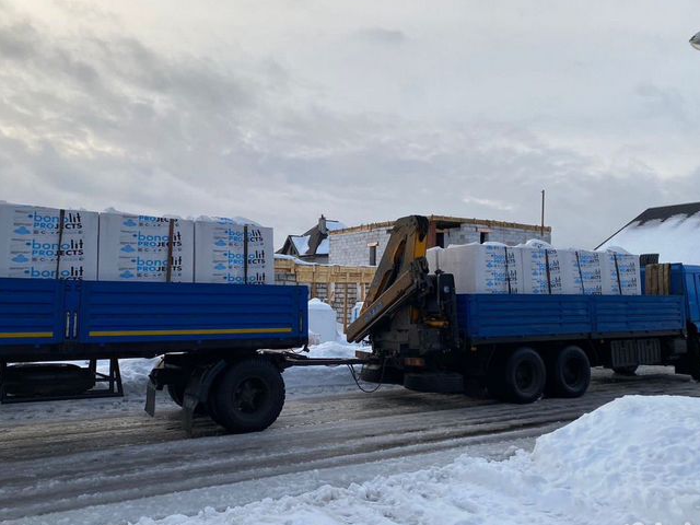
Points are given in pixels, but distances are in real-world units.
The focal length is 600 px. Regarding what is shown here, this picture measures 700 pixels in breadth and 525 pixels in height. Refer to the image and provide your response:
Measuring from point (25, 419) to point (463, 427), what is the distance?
6785 mm

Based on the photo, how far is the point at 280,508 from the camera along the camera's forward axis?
525 cm

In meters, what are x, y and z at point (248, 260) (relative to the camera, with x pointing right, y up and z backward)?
(-1.47, 0.02, -8.60)

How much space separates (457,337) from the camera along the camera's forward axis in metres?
10.7

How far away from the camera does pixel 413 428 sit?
8.92 meters

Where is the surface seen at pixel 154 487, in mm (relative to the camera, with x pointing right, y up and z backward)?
(-1979, -2279, -5979)

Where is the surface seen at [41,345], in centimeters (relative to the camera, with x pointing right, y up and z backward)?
(-369, -99, -703)

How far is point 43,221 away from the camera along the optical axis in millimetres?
7171

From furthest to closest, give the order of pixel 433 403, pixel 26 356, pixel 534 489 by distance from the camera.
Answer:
pixel 433 403 > pixel 26 356 > pixel 534 489

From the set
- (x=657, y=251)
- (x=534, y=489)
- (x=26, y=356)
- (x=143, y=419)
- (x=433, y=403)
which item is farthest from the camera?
(x=657, y=251)

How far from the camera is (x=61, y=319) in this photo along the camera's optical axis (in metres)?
7.11

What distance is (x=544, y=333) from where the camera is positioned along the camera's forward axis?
11.6m

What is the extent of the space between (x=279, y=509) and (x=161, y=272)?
3877 mm

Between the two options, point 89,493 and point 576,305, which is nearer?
point 89,493

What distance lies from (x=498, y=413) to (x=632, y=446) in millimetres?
4303

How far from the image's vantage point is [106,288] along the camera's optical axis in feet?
24.3

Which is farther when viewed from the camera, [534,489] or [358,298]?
[358,298]

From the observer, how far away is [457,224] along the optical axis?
98.7ft

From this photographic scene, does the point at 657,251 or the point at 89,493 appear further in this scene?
the point at 657,251

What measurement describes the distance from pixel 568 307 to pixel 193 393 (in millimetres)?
7625

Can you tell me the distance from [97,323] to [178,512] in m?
3.02

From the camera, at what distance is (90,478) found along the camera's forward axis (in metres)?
6.27

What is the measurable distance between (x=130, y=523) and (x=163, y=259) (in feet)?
12.4
